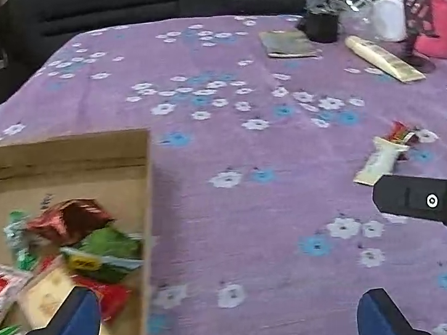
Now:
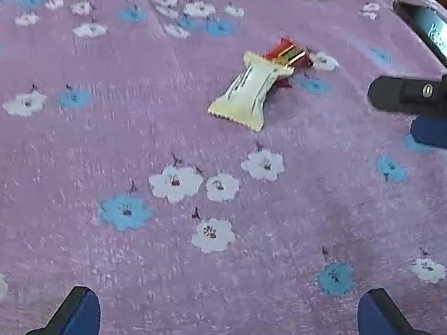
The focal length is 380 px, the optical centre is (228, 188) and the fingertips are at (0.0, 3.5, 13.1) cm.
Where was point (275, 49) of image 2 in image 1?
[392, 131]
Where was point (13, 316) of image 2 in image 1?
[253, 310]
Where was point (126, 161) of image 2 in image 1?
[309, 216]
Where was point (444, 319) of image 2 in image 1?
out of view
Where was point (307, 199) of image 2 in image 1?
[427, 233]
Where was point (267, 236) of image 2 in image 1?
[404, 257]
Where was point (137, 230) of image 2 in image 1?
[325, 256]
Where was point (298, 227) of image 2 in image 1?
[423, 250]
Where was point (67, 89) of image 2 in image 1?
[255, 170]
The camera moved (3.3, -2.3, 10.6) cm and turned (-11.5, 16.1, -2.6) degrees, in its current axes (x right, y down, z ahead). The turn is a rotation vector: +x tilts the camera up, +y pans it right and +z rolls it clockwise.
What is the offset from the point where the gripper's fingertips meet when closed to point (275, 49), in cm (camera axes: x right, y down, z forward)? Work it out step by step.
Match in image 1: (392, 131)
Lens distortion: too large to triangulate
Depth by eye ≈ 26.7 cm
Right of the camera ≈ 3.5 cm
Down from the camera ≈ -10.3 cm
From the fingertips = (right, down, depth) − fingertips = (3.5, -10.3, 26.7) − (0.0, 3.5, 13.1) = (3.5, -13.8, 13.6) cm
Between the fingers? no
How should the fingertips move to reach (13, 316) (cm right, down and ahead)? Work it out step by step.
Match in image 1: (253, 310)
Lens distortion: too large to triangulate
Depth by eye ≈ 12.9 cm
Right of the camera ≈ -8.7 cm
Down from the camera ≈ 5.2 cm
From the fingertips = (right, down, depth) − fingertips = (-8.7, 5.2, 12.9) − (0.0, 3.5, 13.1) = (-8.7, 1.7, -0.2) cm
Between the fingers? no
